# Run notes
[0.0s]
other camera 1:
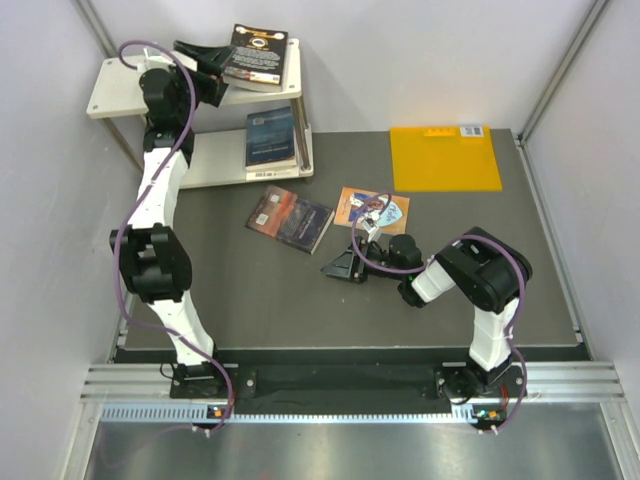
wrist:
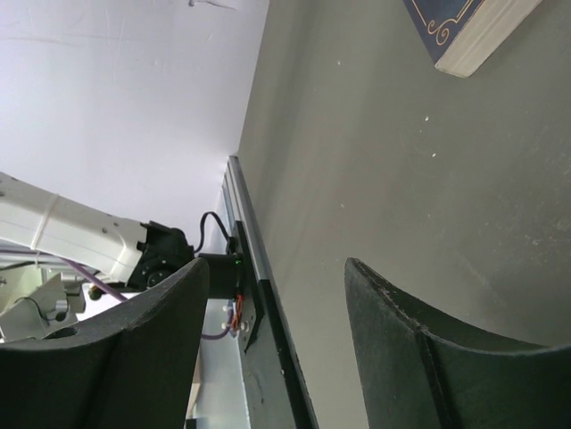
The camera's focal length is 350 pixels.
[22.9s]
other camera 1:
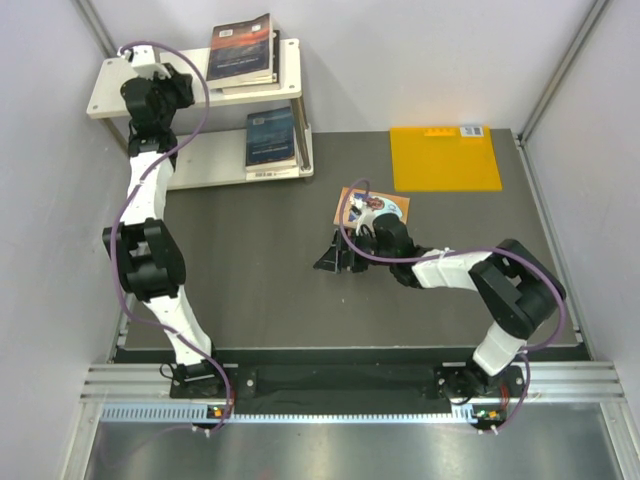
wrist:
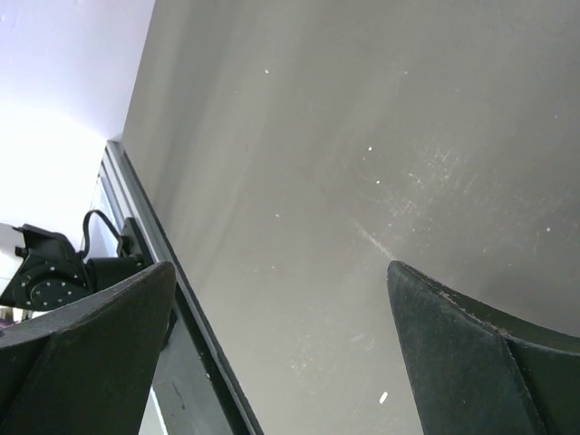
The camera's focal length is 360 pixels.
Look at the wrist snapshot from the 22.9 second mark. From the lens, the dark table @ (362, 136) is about 8.5 inches away.
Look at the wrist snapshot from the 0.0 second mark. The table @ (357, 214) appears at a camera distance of 9.4 inches.
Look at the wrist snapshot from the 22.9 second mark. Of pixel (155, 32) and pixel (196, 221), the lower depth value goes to pixel (196, 221).
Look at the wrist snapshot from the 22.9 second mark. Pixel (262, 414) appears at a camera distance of 11.0 inches.
